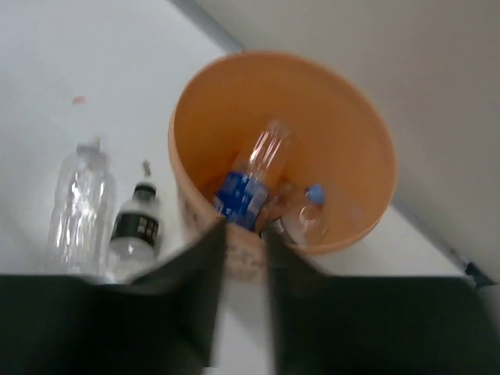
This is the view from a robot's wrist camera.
| the blue cap at column 315, row 195 offset from the fingertips along pointing direction | 19.8 cm |
| gripper advance to level with the black label at column 136, row 226 | 13.9 cm |
| L/R of the black label at column 136, row 226 w.r.t. gripper | left |
| left or right from the fingertips to the blue cap at column 315, row 195 | right |
